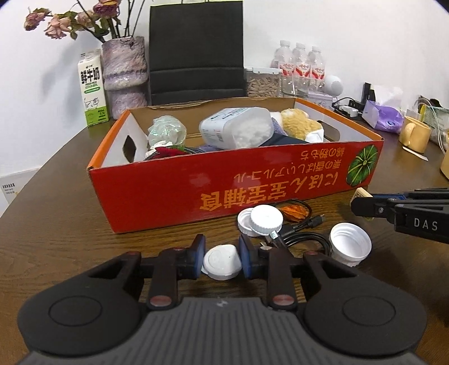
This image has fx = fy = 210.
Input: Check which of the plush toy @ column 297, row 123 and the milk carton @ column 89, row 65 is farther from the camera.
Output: milk carton
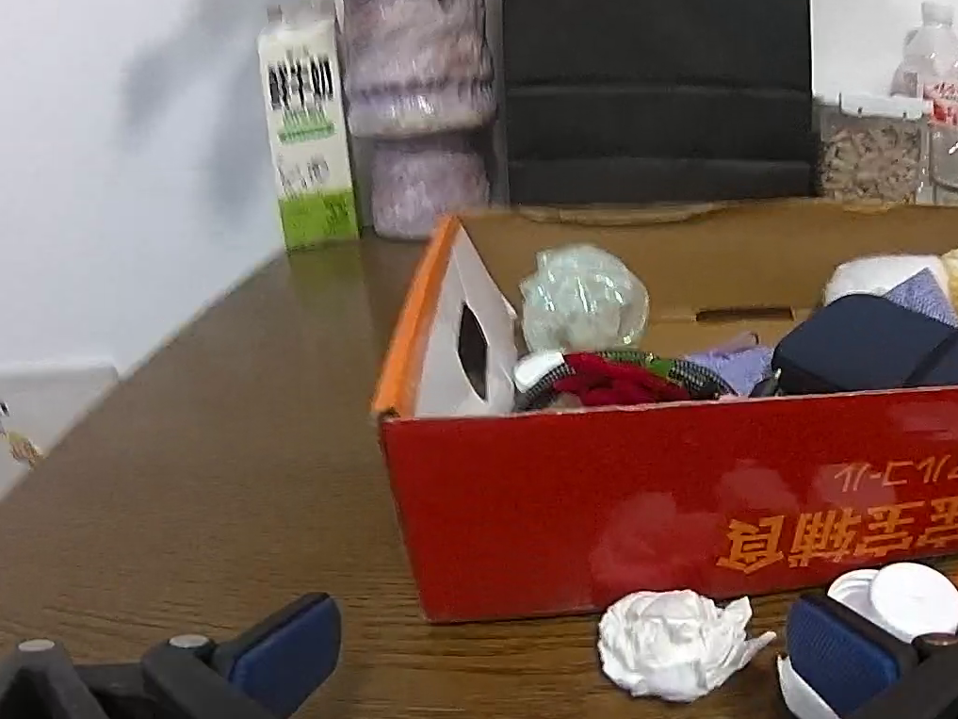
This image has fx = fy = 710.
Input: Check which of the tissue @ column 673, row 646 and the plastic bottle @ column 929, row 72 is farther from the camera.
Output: plastic bottle
